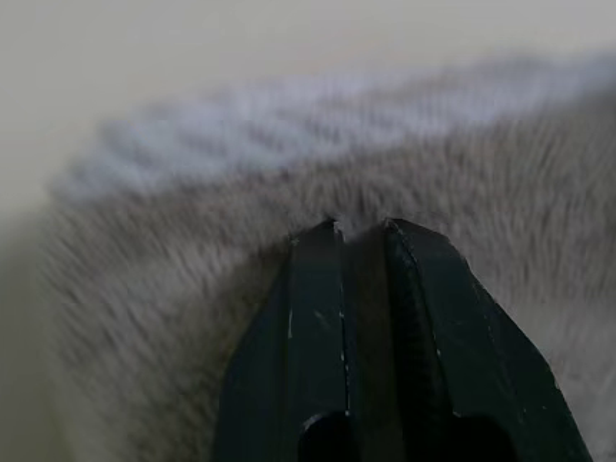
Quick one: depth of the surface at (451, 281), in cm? 7.5cm
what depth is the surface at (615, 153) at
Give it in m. 0.116m
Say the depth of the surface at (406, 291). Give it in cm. 7.7cm
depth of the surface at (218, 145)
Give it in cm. 10.2cm
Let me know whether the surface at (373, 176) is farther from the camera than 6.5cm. Yep
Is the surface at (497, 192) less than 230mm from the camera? Yep
